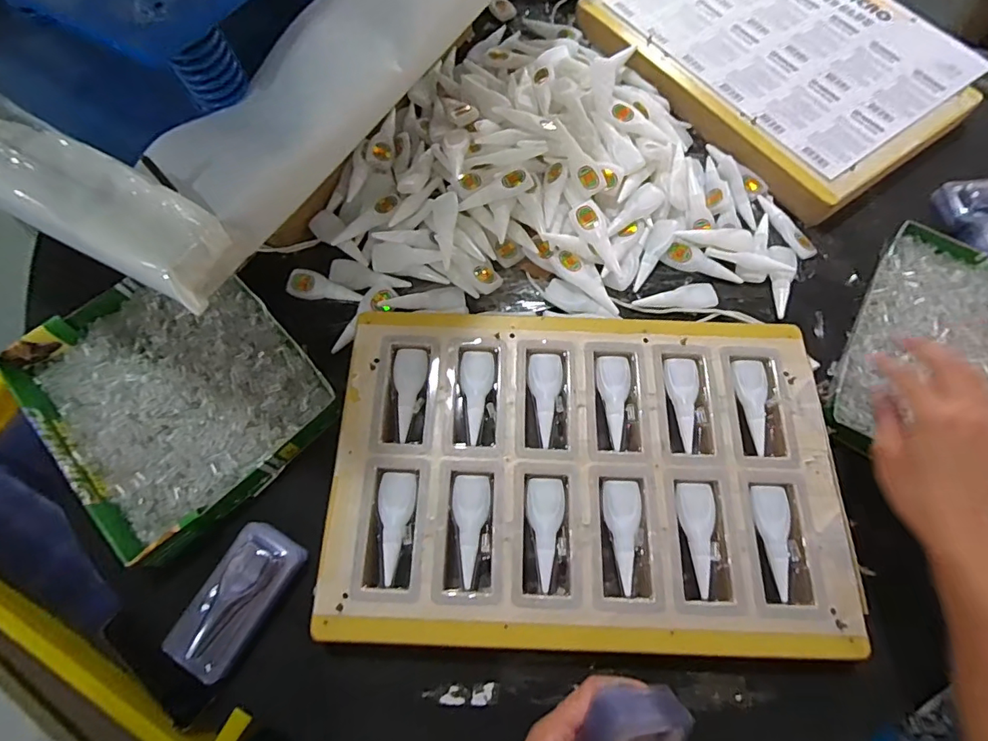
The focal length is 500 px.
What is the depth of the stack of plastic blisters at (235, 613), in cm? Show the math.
Edges: (283, 533), (186, 671)
True span ~ 13.5 cm
Span in pixels = sqrt((283 - 186)**2 + (671 - 533)**2) = 169 px
Distance = focal length * true span / span in pixels = 500 * 13.5 / 169 = 39.9 cm
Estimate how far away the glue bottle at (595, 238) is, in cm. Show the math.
Edges: (584, 202), (619, 275)
True span ~ 8.2 cm
Span in pixels = sqrt((619 - 584)**2 + (275 - 202)**2) = 81 px
Distance = focal length * true span / span in pixels = 500 * 8.2 / 81 = 50.6 cm
